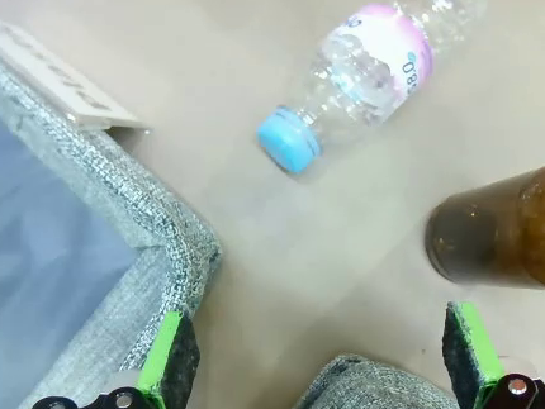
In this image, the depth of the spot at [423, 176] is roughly 26.4 cm.
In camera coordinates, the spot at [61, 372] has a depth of 22.5 cm.
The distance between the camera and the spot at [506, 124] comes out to 27.2 cm.
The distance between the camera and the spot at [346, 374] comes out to 22.5 cm.
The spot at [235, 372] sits 24.4 cm from the camera.
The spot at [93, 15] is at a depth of 26.3 cm.
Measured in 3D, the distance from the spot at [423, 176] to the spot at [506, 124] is 7.2 cm.
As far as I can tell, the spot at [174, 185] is 25.4 cm from the camera.
